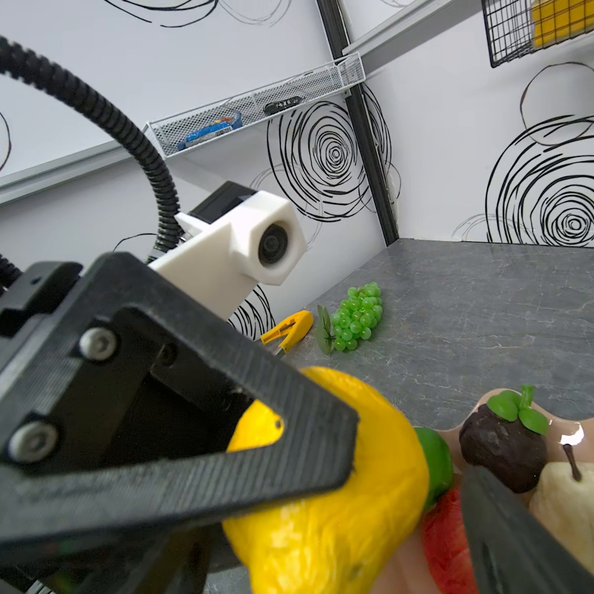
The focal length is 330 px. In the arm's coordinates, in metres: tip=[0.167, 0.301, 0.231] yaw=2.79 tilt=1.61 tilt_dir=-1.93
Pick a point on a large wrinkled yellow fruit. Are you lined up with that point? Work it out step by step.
Large wrinkled yellow fruit: pixel (316, 545)
Going straight down, the gripper lands at: (333, 484)
Error right in the picture ~ 0.001 m
Error up in the picture ~ -0.024 m
Picture right, in the arm's axes = (cos(yaw), sin(yaw)) = (cos(2.79), sin(2.79)) = (-0.939, 0.344)
Picture up, in the arm's axes = (-sin(yaw), cos(yaw)) = (-0.344, -0.939)
Move = error right * picture right + error up * picture up = 0.001 * (-0.939, 0.344) + (-0.024) * (-0.344, -0.939) = (0.007, 0.023) m
Goal = tip + move = (0.167, 0.301) + (0.007, 0.023) = (0.174, 0.324) m
Distance to move = sqrt(0.007**2 + 0.023**2) = 0.024 m
Lined up (within 0.02 m)? 0.024 >= 0.02, so no
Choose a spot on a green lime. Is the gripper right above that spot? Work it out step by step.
Green lime: pixel (435, 448)
Going straight down, the gripper lands at: (333, 484)
Error right in the picture ~ 0.029 m
Error up in the picture ~ 0.110 m
Picture right, in the arm's axes = (cos(yaw), sin(yaw)) = (cos(2.79), sin(2.79)) = (-0.939, 0.344)
Picture up, in the arm's axes = (-sin(yaw), cos(yaw)) = (-0.344, -0.939)
Move = error right * picture right + error up * picture up = 0.029 * (-0.939, 0.344) + 0.110 * (-0.344, -0.939) = (-0.065, -0.093) m
Goal = tip + move = (0.167, 0.301) + (-0.065, -0.093) = (0.102, 0.208) m
Distance to move = sqrt((-0.065)**2 + (-0.093)**2) = 0.113 m
Lined up (within 0.02 m)? 0.113 >= 0.02, so no
